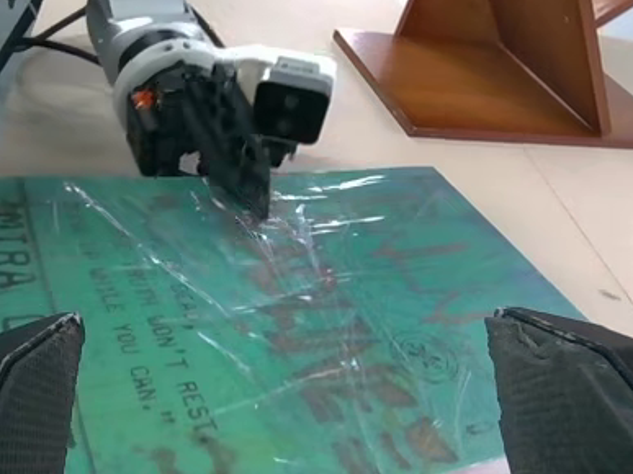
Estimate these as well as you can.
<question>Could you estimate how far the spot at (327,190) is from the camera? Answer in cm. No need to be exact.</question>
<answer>~32 centimetres.</answer>
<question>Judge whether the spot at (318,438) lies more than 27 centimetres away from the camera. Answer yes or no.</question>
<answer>No.</answer>
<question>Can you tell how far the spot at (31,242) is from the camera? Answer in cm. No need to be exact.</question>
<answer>~23 centimetres.</answer>
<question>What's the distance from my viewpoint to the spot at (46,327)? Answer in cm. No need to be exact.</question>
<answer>~9 centimetres.</answer>
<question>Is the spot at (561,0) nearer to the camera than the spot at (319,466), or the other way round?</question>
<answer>The spot at (319,466).</answer>
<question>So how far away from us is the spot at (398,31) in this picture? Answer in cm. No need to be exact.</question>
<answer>~63 centimetres.</answer>
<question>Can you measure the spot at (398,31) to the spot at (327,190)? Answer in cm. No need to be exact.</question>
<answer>~36 centimetres.</answer>
